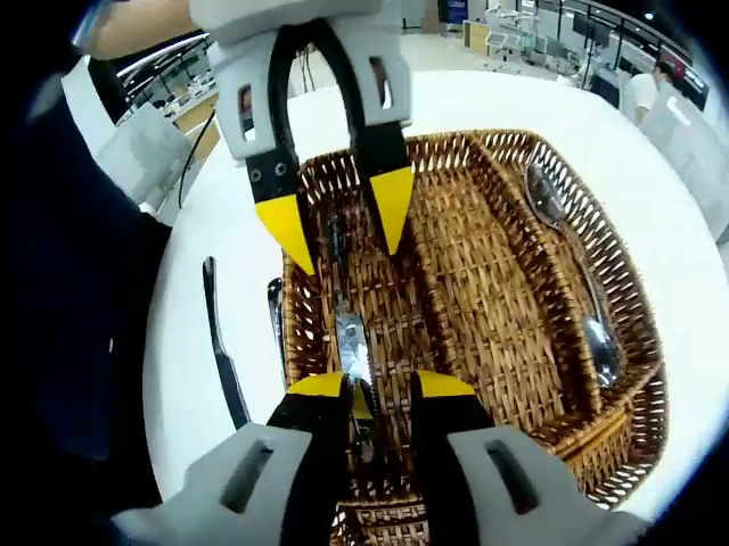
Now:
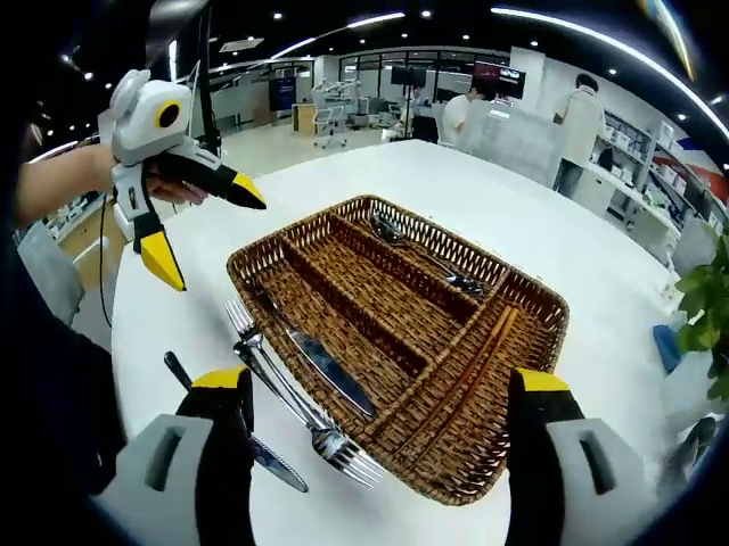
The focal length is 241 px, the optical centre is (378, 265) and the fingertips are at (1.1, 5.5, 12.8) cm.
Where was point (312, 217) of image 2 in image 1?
[443, 136]
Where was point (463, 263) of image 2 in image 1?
[618, 305]
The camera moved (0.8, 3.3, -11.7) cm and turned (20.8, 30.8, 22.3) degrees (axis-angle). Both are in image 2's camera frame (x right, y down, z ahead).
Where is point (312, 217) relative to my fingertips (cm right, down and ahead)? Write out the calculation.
In image 1: (443, 136)
Lens distortion: too large to triangulate
Depth by eye ≈ 33.0 cm
Right of the camera ≈ -9.5 cm
Down from the camera ≈ -6.9 cm
From the fingertips = (right, down, depth) - fingertips = (-9.5, -6.9, 33.0) - (1.1, 5.5, 12.8) = (-10.6, -12.4, 20.2) cm
Between the fingers? no
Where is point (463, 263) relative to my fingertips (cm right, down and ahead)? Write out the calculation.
In image 1: (618, 305)
Lens distortion: too large to triangulate
Depth by eye ≈ 31.5 cm
Right of the camera ≈ 11.5 cm
Down from the camera ≈ -0.3 cm
From the fingertips = (right, down, depth) - fingertips = (11.5, -0.3, 31.5) - (1.1, 5.5, 12.8) = (10.4, -5.8, 18.7) cm
Between the fingers? no
